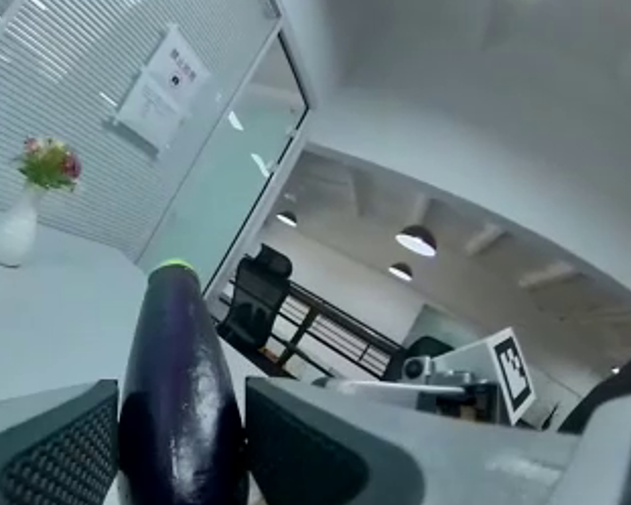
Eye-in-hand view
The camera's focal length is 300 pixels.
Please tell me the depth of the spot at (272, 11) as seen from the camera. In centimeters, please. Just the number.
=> 160.3
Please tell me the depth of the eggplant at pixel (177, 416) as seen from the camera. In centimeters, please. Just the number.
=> 8.7
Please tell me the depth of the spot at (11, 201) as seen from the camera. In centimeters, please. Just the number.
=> 68.9
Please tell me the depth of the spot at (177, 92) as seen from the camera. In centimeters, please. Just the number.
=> 120.8
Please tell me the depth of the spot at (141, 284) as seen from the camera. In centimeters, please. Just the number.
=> 98.1
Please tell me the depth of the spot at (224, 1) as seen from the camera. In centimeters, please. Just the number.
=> 122.1
